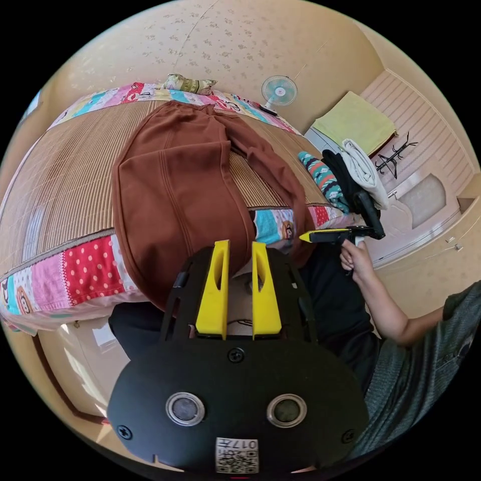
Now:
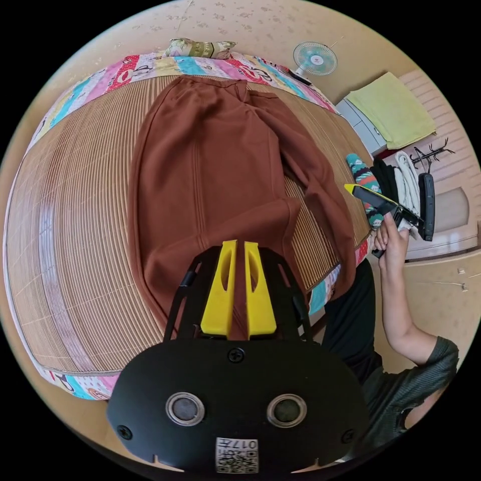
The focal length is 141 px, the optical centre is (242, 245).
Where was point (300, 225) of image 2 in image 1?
[240, 172]
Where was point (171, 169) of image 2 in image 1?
[153, 138]
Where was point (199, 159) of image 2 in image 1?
[171, 137]
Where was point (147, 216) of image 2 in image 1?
[132, 151]
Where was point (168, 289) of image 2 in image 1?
[127, 175]
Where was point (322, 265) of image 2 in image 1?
[265, 200]
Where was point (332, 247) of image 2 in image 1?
[276, 194]
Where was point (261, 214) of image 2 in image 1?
[199, 145]
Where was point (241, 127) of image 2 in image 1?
[203, 126]
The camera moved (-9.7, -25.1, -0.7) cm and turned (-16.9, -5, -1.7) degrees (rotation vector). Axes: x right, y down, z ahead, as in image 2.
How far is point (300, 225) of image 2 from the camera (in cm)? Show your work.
Match in image 1: (240, 172)
Lens distortion: too large to triangulate
Depth ≈ 29.1 cm
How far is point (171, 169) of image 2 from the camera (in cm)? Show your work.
Match in image 1: (153, 138)
Lens distortion: too large to triangulate
Depth ≈ 20.9 cm
